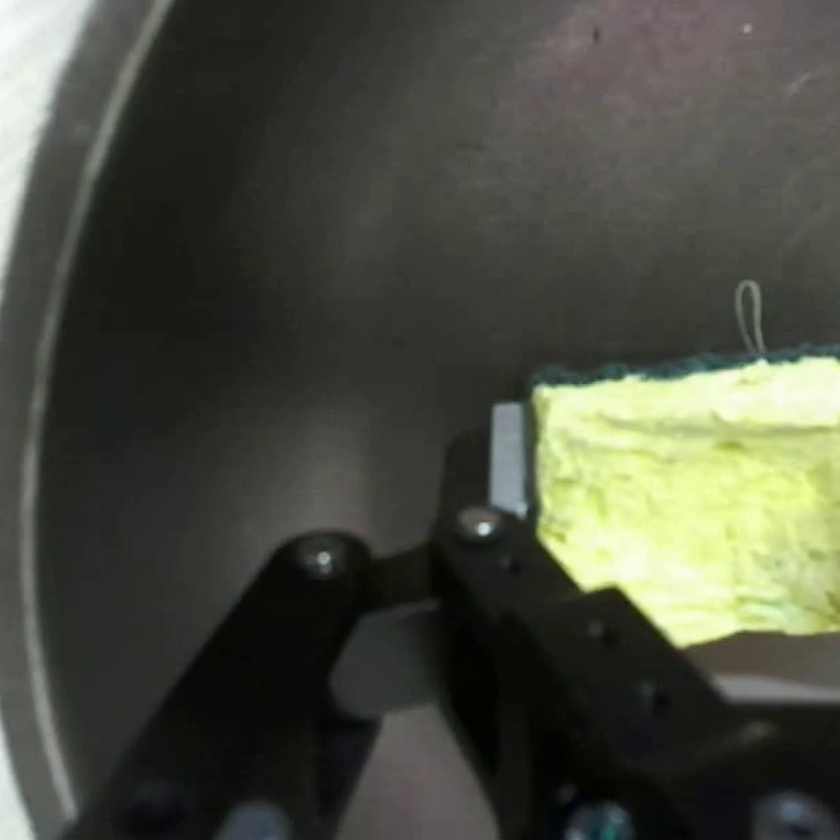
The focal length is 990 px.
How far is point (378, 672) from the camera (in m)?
0.113
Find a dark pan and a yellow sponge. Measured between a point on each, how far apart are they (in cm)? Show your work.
Dark pan: at (306, 245), depth ≈ 16.2 cm
Yellow sponge: at (739, 516), depth ≈ 15.7 cm
Difference across the image ≈ 8.2 cm
Depth difference = 16.2 − 15.7 = 0.5 cm
Straight-line distance = √(difference across the image² + depth difference²) = √(8.2² + 0.5²) = 8.2 cm
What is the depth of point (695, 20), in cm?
15.4
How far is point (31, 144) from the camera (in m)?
0.156
